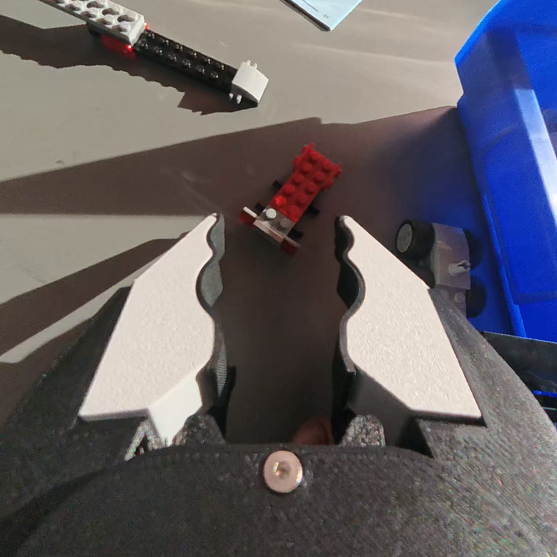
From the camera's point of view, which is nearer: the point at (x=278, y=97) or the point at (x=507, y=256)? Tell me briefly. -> Looks like the point at (x=507, y=256).
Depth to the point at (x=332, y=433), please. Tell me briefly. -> I'd estimate 148 mm.
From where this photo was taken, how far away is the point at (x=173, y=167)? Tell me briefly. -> The depth is 161 mm.
